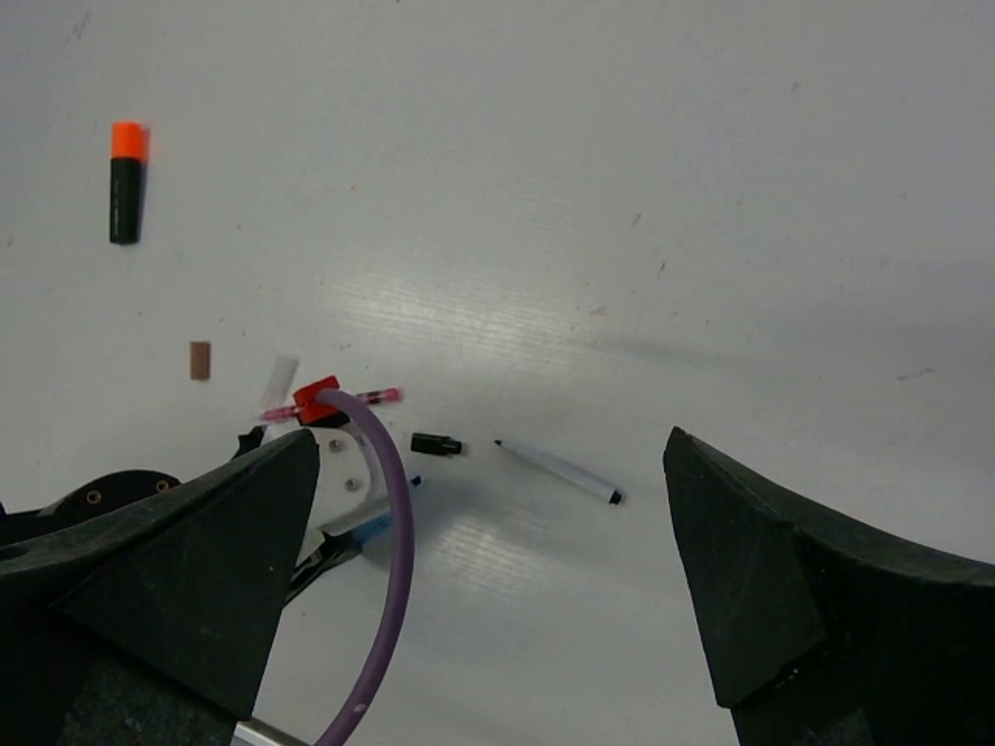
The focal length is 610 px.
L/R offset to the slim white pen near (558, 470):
3.6 cm right
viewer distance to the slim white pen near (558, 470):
38.6 cm
